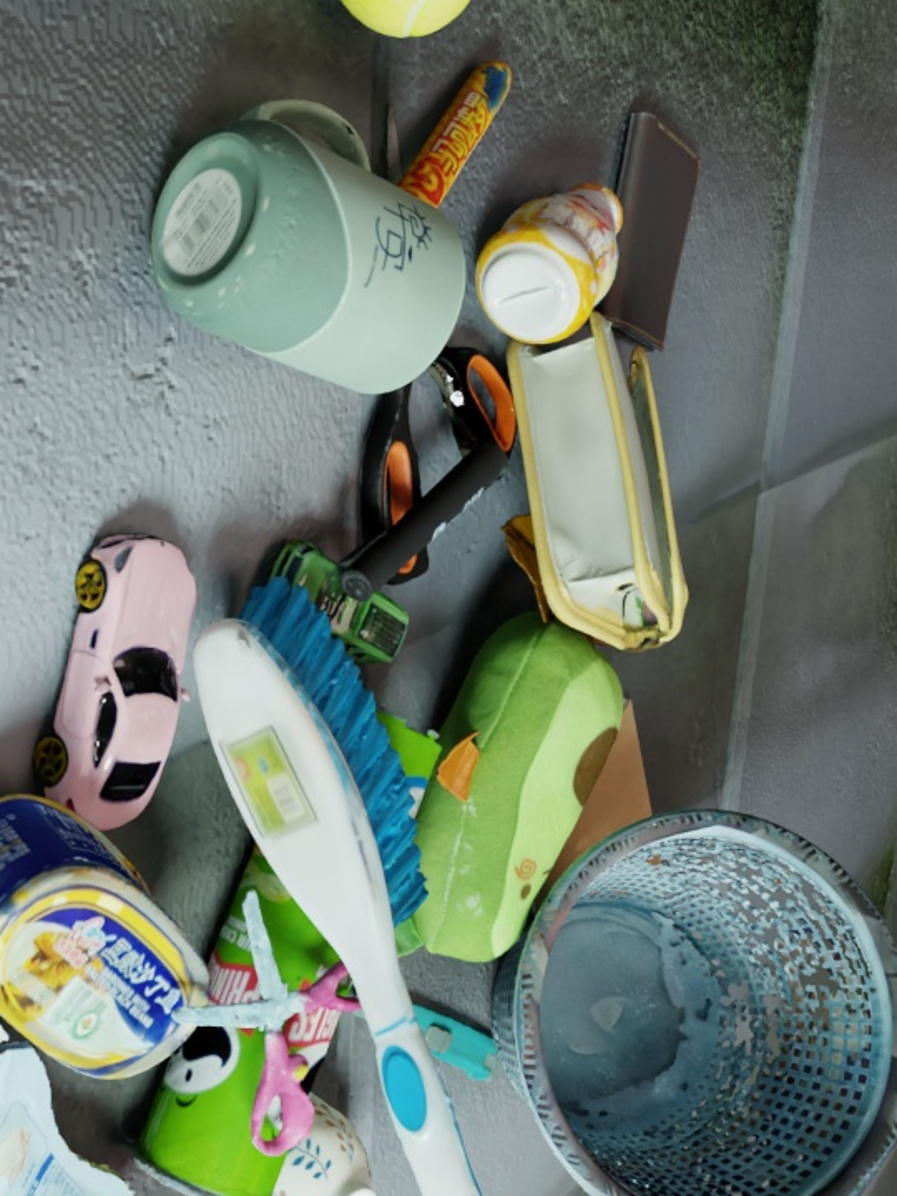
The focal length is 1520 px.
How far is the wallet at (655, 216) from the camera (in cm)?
90.3
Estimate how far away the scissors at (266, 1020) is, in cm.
65.7
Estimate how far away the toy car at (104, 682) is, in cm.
61.7
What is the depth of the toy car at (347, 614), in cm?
72.1
